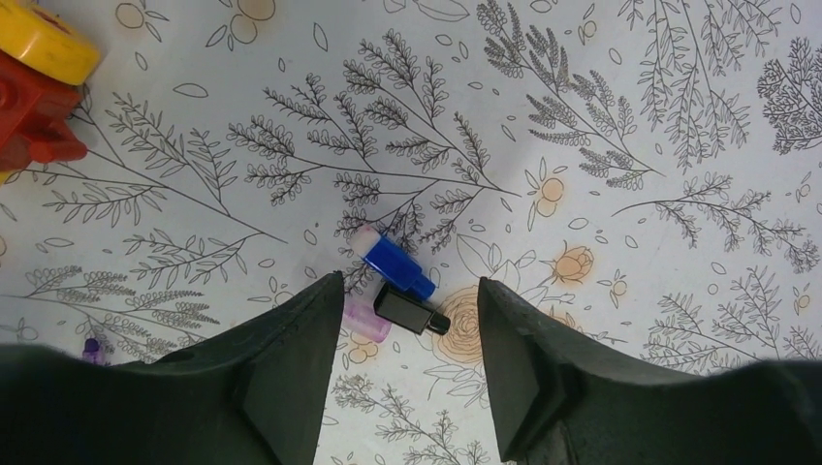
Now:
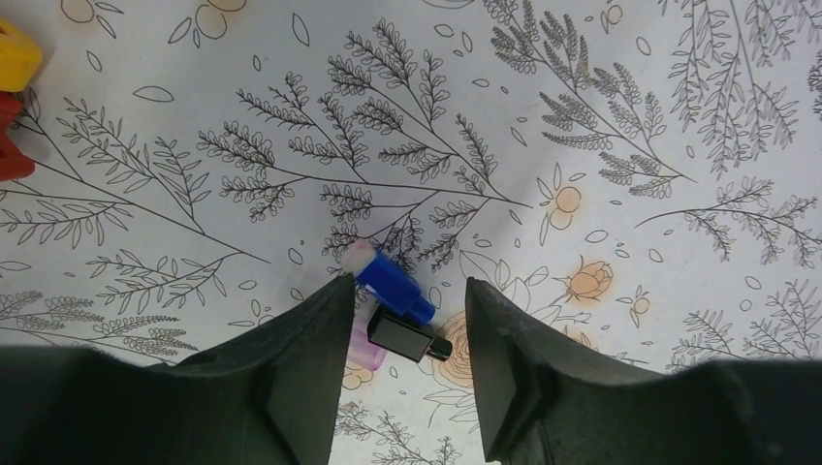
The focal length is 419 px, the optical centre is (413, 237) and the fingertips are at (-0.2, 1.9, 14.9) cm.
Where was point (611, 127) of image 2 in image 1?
[589, 126]
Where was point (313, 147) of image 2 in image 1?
[329, 139]
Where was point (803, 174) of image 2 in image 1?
[757, 171]
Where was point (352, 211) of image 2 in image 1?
[361, 197]
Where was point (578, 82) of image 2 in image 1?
[559, 86]
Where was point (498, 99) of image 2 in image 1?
[491, 100]
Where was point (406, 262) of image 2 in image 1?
[409, 244]
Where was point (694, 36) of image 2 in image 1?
[658, 48]
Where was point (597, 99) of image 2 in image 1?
[576, 101]
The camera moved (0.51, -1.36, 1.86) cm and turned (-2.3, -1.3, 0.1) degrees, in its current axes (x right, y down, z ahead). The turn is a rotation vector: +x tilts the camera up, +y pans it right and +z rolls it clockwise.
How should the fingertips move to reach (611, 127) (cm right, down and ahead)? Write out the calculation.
Same point in image 1: (589, 126)
Lens distortion: small
Corrected for the turn = (589, 126) rotated by (2.3, 1.3, -0.1) degrees = (602, 106)
Parallax in y = 106 − 127 = -21 px
Pixels from centre = 106 − 237 = -131 px
Depth = (focal length × move down − pixels from centre × move ahead) / parallax = (419 × (-1.36) − (-131) × 1.86) / (-21) = (-569.84 − (-243.66)) / (-21) = -326.18 / (-21) = 15.5 cm
Right of the camera = (x − centre x) × depth / focal length = (611 − 413) × 15.5 / 419 = 7.3 cm
Down from the camera = (y − centre y) × depth / focal length = (127 − 237) × 15.5 / 419 = -4.1 cm
From the fingertips = (right, down, depth) − fingertips = (7.3, -4.1, 15.5) − (-0.2, 1.9, 14.9) = (7.5, -6.0, 0.6) cm
Would the fingertips close on that exact spot? no
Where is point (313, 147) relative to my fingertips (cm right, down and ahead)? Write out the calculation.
Same point in image 1: (329, 139)
Lens distortion: small
Corrected for the turn = (329, 139) rotated by (2.3, 1.3, -0.1) degrees = (338, 122)
Parallax in x = 338 − 313 = 25 px
Pixels from centre = 338 − 413 = -75 px
Depth = (focal length × move right − pixels from centre × move ahead) / parallax = (419 × 0.51 − (-75) × 1.86) / 25 = (213.69 − (-139.5)) / 25 = 353.19 / 25 = 14.1 cm
Right of the camera = (x − centre x) × depth / focal length = (313 − 413) × 14.1 / 419 = -3.4 cm
Down from the camera = (y − centre y) × depth / focal length = (147 − 237) × 14.1 / 419 = -3.0 cm
From the fingertips = (right, down, depth) − fingertips = (-3.4, -3.0, 14.1) − (-0.2, 1.9, 14.9) = (-3.2, -4.9, -0.8) cm
Would the fingertips close on that exact spot? no
